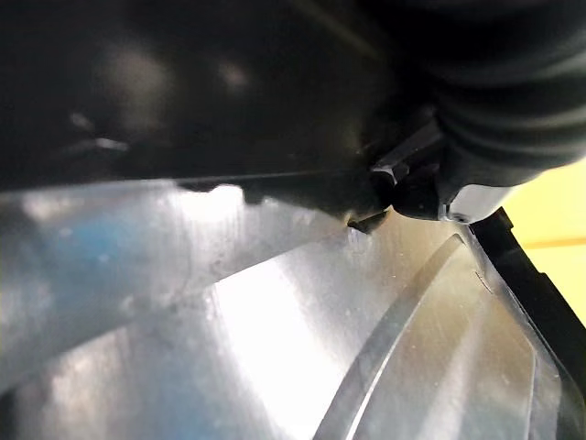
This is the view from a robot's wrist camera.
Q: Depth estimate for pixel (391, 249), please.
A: about 111 millimetres
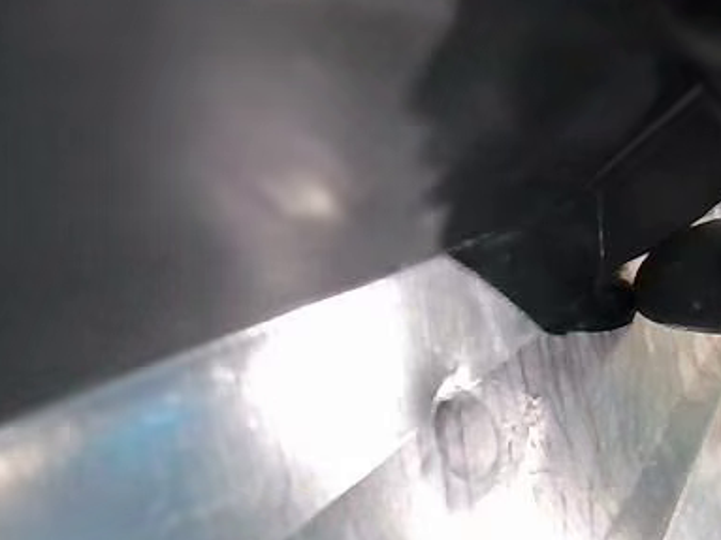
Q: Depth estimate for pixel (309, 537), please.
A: about 64 millimetres
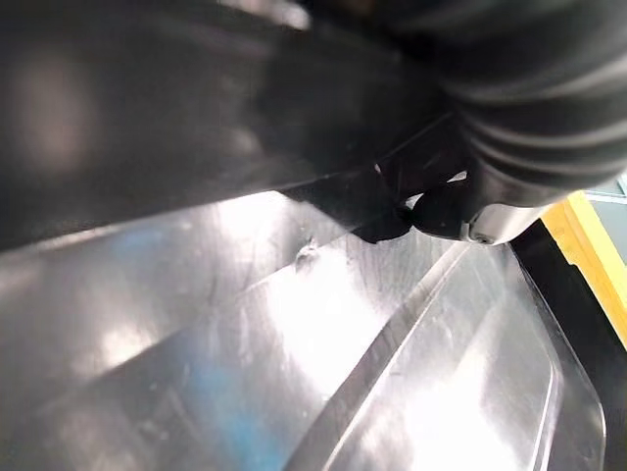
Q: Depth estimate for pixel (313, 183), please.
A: about 83 millimetres
